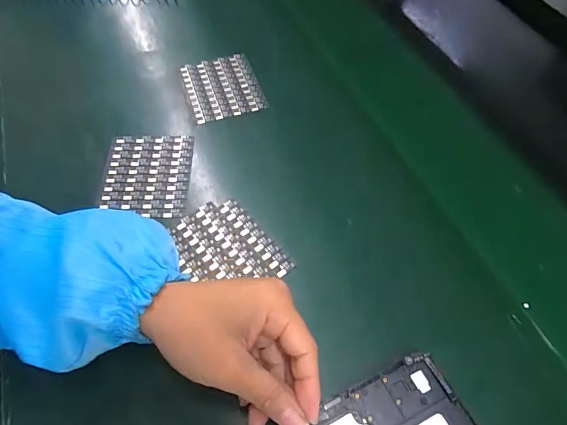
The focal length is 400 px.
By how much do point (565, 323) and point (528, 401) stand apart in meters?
0.07

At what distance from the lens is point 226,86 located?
1.467ft

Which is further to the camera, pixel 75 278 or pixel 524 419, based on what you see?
pixel 524 419

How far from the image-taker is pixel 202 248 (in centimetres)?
34.2

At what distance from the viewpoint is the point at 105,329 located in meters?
0.23

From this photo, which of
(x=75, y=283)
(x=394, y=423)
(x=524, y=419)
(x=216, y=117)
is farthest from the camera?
(x=216, y=117)

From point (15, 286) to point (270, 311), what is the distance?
0.15 meters

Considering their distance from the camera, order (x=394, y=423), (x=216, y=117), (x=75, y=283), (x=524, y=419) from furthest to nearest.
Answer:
(x=216, y=117) > (x=524, y=419) > (x=394, y=423) > (x=75, y=283)

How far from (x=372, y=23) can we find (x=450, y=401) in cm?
57.8

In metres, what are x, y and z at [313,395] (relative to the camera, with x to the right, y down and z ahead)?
(0.017, 0.107, 0.235)

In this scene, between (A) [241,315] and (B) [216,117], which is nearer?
(A) [241,315]

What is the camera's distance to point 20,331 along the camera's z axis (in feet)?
0.77

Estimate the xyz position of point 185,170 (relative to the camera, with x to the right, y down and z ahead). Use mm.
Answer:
(-95, -41, 385)

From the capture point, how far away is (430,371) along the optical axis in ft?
0.89

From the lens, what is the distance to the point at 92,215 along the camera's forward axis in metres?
0.27

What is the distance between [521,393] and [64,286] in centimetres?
31.5

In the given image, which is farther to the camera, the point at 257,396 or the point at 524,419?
the point at 524,419

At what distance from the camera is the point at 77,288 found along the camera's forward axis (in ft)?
0.71

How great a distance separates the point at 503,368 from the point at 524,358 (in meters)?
0.02

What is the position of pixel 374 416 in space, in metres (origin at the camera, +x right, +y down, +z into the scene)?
(0.057, 0.129, 0.256)

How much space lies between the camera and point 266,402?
227mm

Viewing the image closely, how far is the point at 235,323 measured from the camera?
0.739 ft

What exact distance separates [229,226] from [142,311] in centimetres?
13.9
